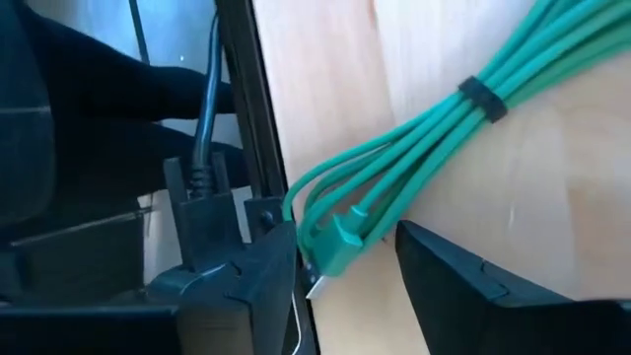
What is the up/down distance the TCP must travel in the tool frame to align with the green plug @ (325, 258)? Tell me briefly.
0.005 m down.
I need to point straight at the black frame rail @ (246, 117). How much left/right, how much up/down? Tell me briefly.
Shift 0.040 m left and 0.033 m up.
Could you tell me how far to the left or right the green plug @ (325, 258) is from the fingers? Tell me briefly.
Close to 0.009 m left.
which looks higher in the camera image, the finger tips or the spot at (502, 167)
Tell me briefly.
The spot at (502, 167) is higher in the camera image.
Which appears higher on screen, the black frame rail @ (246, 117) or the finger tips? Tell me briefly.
The black frame rail @ (246, 117) is higher in the photo.
